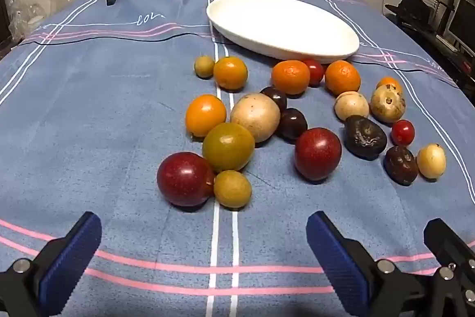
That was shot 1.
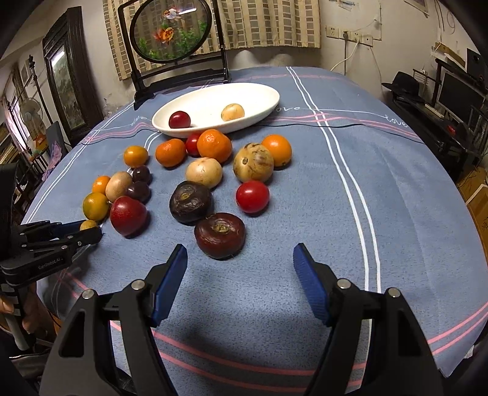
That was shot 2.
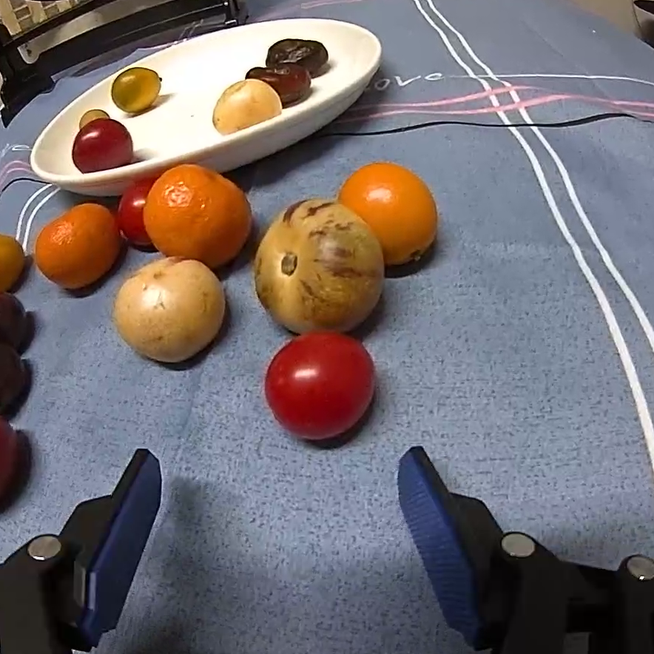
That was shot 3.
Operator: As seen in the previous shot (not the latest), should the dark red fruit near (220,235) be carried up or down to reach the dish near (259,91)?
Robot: up
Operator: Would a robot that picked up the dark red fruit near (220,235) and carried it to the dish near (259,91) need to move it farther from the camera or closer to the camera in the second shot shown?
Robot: farther
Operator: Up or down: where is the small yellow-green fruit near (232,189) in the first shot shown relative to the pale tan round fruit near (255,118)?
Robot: down
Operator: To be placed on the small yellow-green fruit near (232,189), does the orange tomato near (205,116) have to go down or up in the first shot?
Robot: down
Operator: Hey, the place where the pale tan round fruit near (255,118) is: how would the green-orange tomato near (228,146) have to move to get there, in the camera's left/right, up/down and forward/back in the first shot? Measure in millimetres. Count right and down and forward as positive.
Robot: 25, -23, 23
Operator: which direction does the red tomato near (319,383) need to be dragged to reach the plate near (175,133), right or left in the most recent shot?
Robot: left
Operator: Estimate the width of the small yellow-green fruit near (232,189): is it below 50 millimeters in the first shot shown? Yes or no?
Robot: yes
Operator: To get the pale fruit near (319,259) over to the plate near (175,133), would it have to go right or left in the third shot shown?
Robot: left
